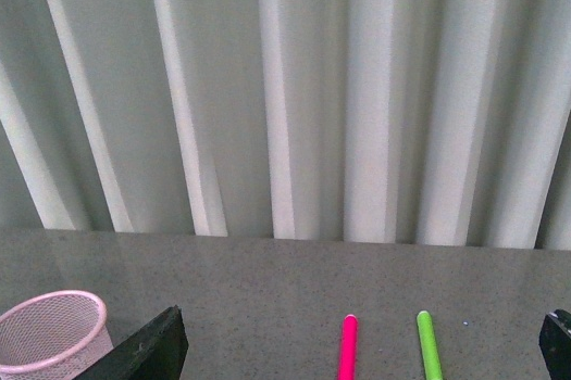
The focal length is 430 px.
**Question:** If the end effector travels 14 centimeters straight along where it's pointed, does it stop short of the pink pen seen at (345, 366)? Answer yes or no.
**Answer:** Yes.

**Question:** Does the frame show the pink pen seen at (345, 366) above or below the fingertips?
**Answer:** Below.

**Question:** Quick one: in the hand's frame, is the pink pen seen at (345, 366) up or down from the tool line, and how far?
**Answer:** Down by 26.1 centimeters.

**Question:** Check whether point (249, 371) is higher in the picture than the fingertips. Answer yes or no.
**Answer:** No.

